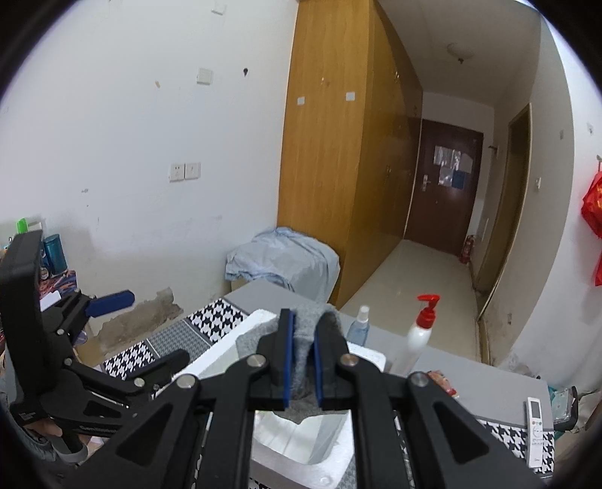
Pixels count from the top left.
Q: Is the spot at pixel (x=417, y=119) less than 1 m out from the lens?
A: nope
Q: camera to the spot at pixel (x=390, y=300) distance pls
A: approximately 1.95 m
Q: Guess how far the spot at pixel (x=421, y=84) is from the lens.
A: approximately 2.34 m
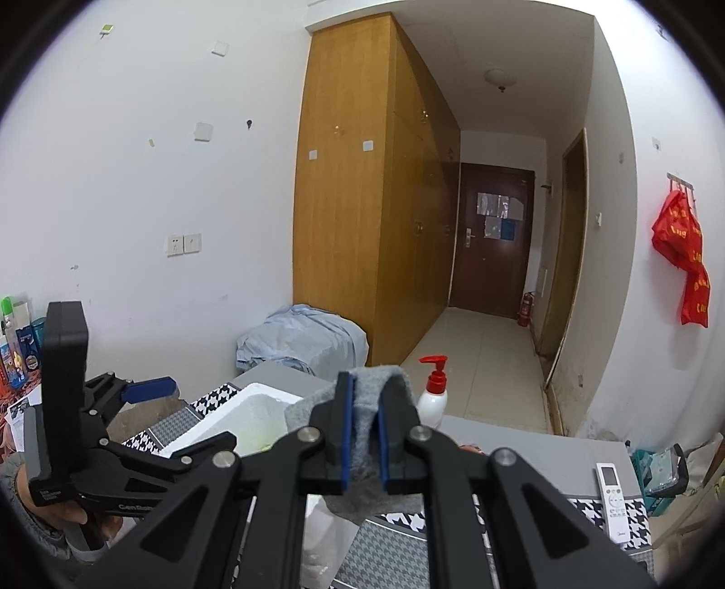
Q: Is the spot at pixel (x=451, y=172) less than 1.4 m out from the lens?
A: nope
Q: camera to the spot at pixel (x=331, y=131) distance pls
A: approximately 1.36 m
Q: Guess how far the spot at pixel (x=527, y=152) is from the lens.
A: approximately 2.78 m
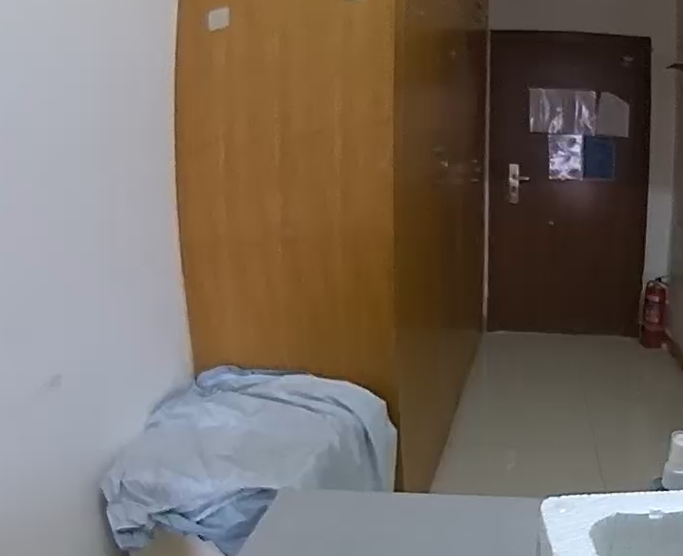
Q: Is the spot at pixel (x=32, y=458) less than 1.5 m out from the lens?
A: yep
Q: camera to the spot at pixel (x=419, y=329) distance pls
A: approximately 1.71 m
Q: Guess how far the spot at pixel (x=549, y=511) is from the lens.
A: approximately 0.22 m
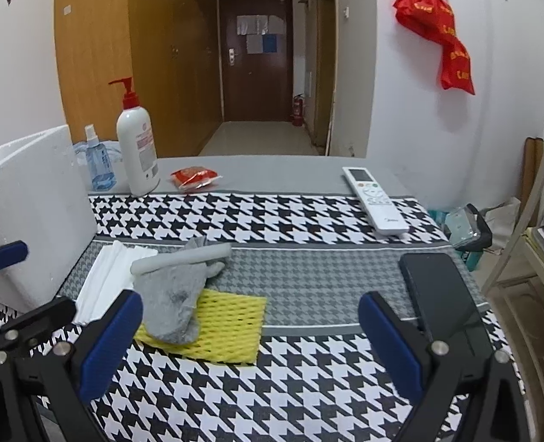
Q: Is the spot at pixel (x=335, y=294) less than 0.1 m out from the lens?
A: nope
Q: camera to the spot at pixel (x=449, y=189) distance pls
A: approximately 1.38 m
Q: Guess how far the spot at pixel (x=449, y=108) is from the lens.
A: approximately 1.10 m
